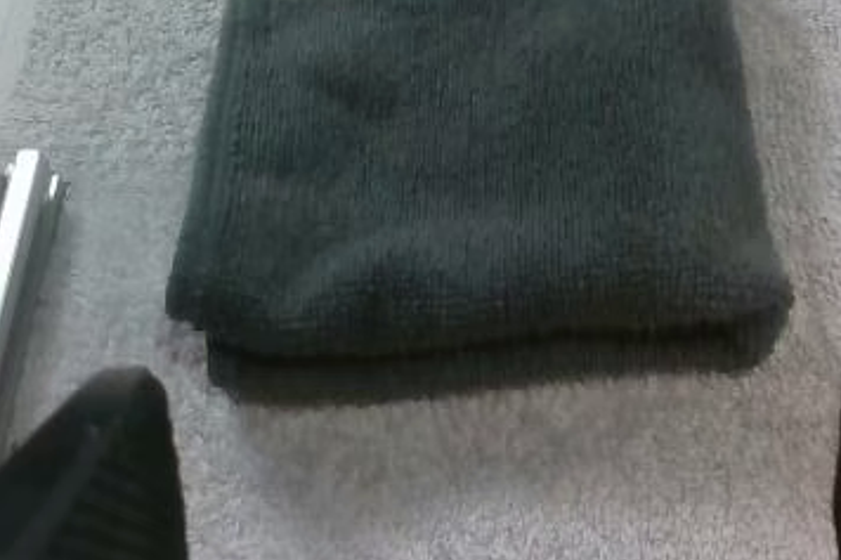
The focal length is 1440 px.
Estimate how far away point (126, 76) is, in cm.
41.3
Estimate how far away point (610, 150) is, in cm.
34.2
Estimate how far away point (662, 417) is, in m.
0.330
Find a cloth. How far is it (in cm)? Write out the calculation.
Location: (478, 140)
Edge pixels: (195, 180), (740, 76)
Apparent size = sqrt((740 - 195)^2 + (180 - 76)^2) = 555 px
Real size ≈ 13.9 cm
Distance = focal length * real size / apparent size = 1440 * 13.9 / 555 = 36.1 cm
